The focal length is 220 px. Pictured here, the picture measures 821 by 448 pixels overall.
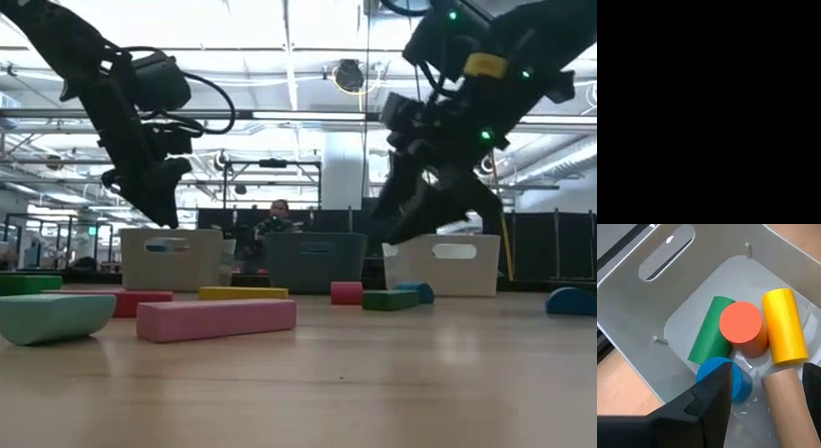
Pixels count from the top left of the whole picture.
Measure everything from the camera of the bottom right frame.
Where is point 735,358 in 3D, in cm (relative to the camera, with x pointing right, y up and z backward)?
(2.5, -2.1, -20.2)

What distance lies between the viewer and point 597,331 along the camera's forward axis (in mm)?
247

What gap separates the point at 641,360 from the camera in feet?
0.515

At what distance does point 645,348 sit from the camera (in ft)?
0.593

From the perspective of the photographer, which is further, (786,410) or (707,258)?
(707,258)

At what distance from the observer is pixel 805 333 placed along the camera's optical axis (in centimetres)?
18.7

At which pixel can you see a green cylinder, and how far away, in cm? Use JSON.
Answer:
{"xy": [707, 334], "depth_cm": 18.8}

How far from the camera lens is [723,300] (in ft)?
0.630

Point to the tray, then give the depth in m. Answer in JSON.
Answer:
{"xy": [618, 302], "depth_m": 0.182}

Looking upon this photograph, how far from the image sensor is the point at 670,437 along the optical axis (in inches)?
1.78

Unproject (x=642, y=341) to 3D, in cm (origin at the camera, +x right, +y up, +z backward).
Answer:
(-5.1, -0.5, -18.6)

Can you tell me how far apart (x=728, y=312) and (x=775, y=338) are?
0.048 m

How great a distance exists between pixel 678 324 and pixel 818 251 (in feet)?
0.526

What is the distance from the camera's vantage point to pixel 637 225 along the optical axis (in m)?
1.557

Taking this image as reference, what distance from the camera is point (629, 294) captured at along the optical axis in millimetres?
187

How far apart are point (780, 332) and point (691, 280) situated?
107 mm

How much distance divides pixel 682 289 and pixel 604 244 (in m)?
1.603

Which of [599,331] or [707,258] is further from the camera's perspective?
[599,331]

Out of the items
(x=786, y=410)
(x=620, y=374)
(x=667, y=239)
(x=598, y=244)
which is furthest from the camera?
(x=598, y=244)

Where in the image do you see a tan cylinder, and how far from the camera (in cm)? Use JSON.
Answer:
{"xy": [789, 410], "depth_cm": 14.8}
